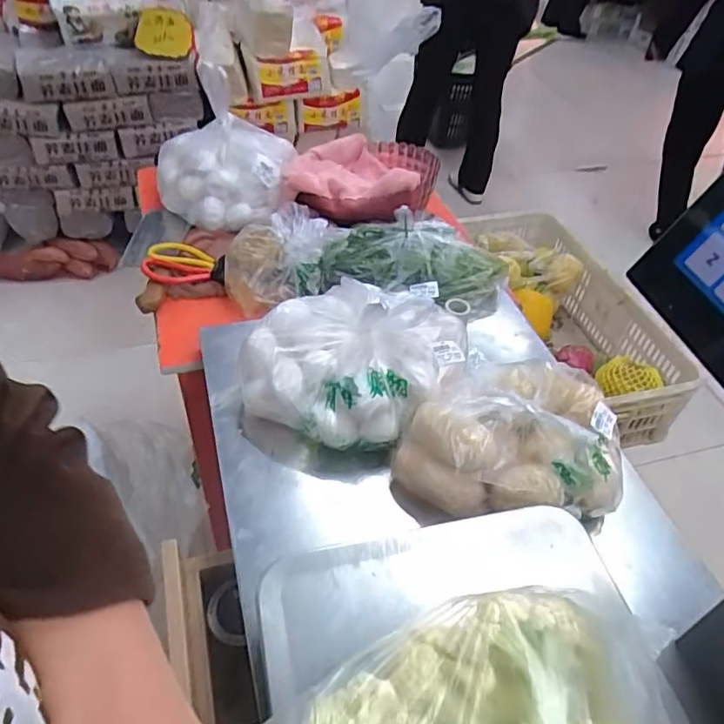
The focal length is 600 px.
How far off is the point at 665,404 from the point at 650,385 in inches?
2.24

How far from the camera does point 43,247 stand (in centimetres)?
227.2

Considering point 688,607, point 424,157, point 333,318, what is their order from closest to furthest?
point 688,607 < point 333,318 < point 424,157

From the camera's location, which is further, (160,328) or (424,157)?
(424,157)

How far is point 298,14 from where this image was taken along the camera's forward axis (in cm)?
233.7

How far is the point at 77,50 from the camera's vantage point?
1975 mm

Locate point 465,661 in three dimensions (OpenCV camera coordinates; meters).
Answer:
(0.059, 0.171, 0.340)

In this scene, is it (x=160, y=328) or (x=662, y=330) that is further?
(x=662, y=330)

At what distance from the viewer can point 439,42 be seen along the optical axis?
2565mm

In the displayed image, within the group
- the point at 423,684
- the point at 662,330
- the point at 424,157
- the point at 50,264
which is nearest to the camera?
the point at 423,684

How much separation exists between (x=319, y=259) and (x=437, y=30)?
1.93 metres

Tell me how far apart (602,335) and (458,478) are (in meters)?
1.01

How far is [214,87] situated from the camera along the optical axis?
102.8 cm

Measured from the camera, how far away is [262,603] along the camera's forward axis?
47.8 cm

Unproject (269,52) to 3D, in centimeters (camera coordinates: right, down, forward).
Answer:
(-32.2, -107.6, 207.0)

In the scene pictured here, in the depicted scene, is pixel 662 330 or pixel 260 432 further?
pixel 662 330

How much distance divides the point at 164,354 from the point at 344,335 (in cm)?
29.7

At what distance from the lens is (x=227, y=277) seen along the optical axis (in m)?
0.93

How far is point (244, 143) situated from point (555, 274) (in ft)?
2.57

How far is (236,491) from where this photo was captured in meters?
0.64

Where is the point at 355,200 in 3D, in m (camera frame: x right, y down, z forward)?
(-0.011, -0.263, 0.971)

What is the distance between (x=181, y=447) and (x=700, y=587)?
0.79 metres

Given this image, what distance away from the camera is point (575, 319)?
1.50 meters
